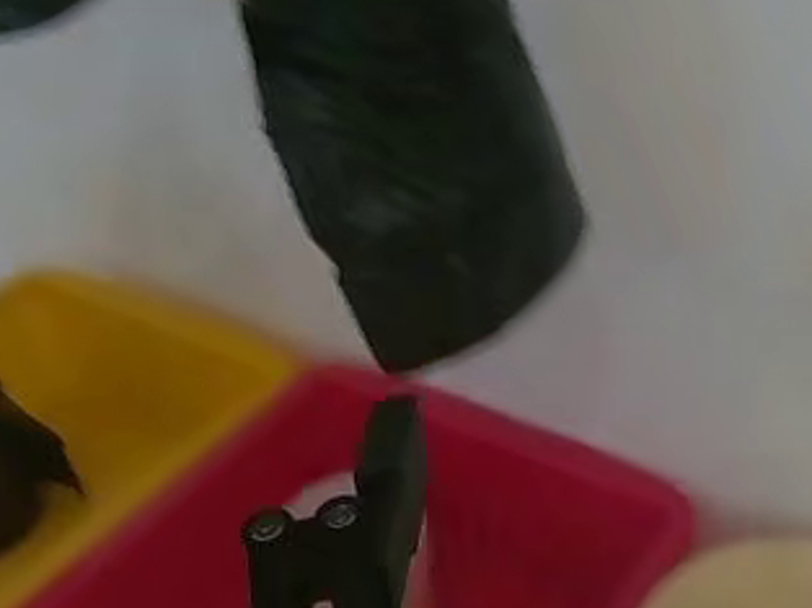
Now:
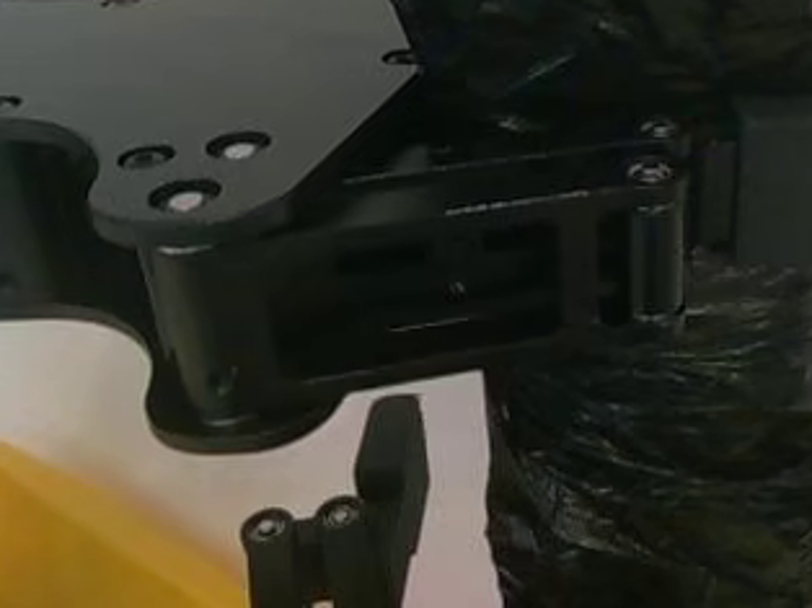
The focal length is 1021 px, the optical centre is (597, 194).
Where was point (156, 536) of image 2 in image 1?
[185, 317]
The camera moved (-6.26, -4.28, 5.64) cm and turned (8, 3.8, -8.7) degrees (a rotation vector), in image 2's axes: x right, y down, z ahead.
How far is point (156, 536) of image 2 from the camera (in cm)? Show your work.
In image 1: (185, 317)
Lens distortion: small
With the camera's turn undone = (185, 317) rotated by (-8, -3.8, 8.7) degrees = (67, 397)
Disparity in y = 397 − 536 = -139 px
Pixels from centre = 397 − 194 = 203 px
Depth = (focal length × move down − pixels from centre × move ahead) ÷ disparity = (1021 × (-4.28) − 203 × 5.64) ÷ (-139) = (-4369.88 − 1144.92) ÷ (-139) = -5514.8 ÷ (-139) = 39.7 cm
